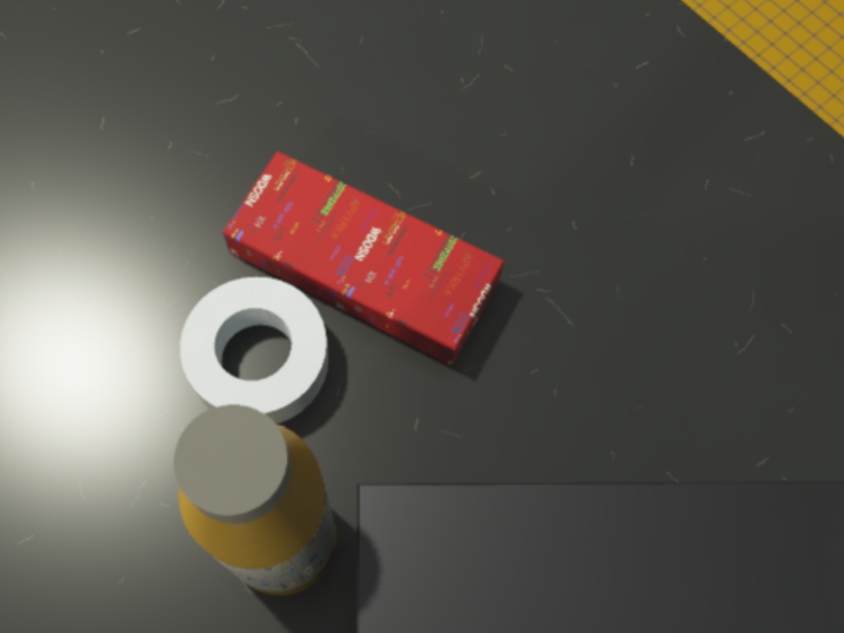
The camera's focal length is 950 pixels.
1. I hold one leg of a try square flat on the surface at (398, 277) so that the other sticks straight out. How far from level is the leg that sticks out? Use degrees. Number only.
90
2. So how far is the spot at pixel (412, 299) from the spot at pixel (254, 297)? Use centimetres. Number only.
6.5
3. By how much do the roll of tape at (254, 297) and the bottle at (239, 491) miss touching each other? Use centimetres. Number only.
2.5
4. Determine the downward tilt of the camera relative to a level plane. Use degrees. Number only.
68
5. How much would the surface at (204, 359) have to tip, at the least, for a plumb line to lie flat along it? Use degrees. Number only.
90
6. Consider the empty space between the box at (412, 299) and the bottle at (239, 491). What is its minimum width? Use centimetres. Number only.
7.5
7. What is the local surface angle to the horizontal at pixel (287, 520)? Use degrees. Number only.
71
